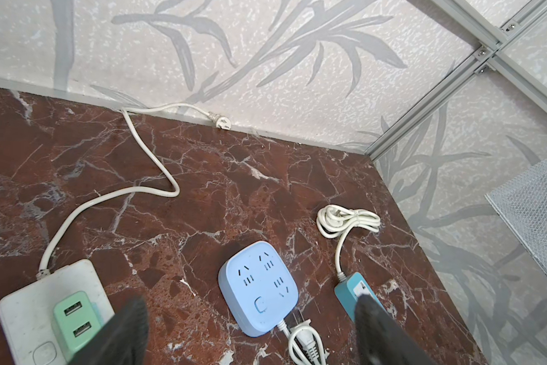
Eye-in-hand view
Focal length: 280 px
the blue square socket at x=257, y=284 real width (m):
0.101
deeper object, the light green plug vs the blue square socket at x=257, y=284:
blue square socket
